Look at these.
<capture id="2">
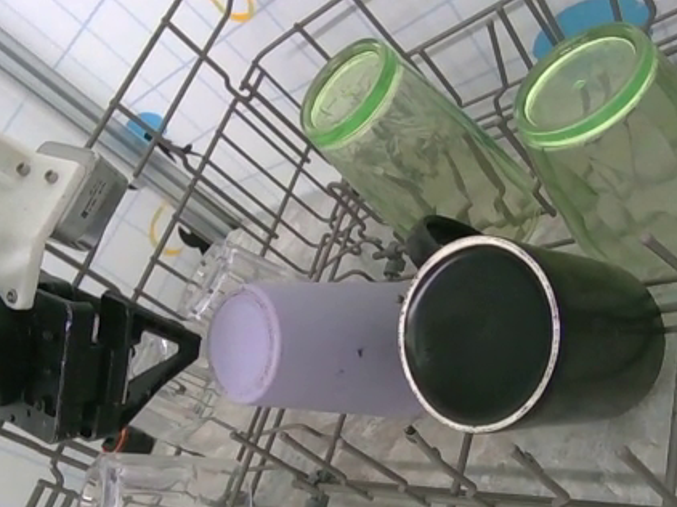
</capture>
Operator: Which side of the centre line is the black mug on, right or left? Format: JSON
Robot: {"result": "right"}
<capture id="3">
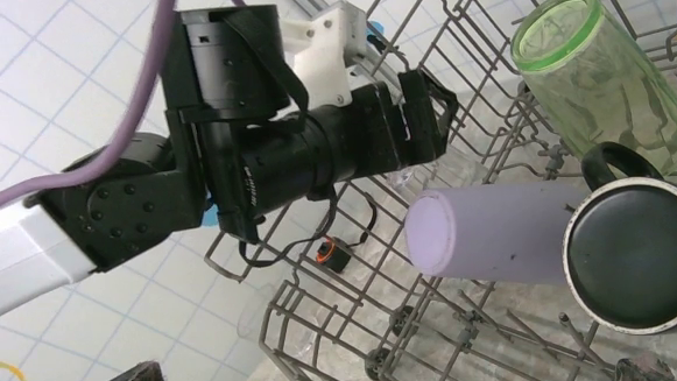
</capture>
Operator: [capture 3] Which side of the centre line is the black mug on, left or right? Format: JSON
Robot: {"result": "right"}
